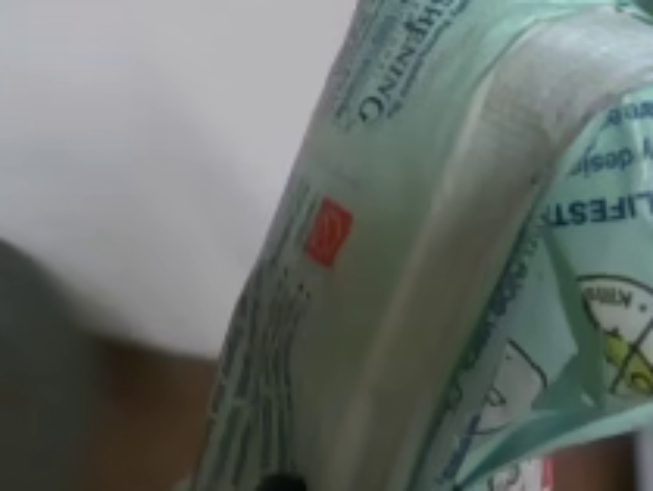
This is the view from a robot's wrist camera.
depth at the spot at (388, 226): 8.9 centimeters.
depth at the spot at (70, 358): 34.3 centimeters.
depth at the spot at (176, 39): 52.3 centimeters.
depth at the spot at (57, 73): 54.4 centimeters.
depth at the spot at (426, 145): 8.8 centimeters.
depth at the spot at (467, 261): 8.2 centimeters.
